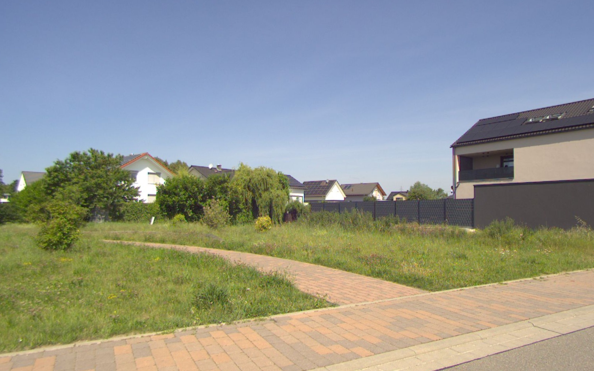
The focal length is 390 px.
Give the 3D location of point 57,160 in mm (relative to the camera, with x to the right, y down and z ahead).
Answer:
(-19966, -2006, 32856)

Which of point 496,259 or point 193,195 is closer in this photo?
point 496,259

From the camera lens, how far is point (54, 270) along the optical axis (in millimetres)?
8038

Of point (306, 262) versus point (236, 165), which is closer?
point (306, 262)

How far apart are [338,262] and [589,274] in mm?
5125

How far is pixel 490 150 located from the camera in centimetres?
3269

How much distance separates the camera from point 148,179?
5169 cm

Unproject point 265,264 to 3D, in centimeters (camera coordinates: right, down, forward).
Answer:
(-74, 179, 909)

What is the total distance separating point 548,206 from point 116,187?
3478 centimetres

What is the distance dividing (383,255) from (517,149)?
25.3 meters

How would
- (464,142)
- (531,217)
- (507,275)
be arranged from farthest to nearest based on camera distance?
1. (464,142)
2. (531,217)
3. (507,275)

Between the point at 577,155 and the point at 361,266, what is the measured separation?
82.2 feet

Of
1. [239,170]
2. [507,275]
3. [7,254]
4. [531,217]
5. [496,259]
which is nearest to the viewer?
[507,275]

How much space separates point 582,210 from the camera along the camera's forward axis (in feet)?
77.4

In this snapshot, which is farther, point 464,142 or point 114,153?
point 114,153

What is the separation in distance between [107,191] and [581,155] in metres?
36.2

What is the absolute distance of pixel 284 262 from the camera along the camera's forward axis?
30.5 feet

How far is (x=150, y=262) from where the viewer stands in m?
9.38

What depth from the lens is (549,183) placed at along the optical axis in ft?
82.2

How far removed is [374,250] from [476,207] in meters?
21.4

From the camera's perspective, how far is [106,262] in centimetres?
948

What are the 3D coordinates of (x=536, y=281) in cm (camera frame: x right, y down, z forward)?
(437, 170, 698)

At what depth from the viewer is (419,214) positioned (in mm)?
33148
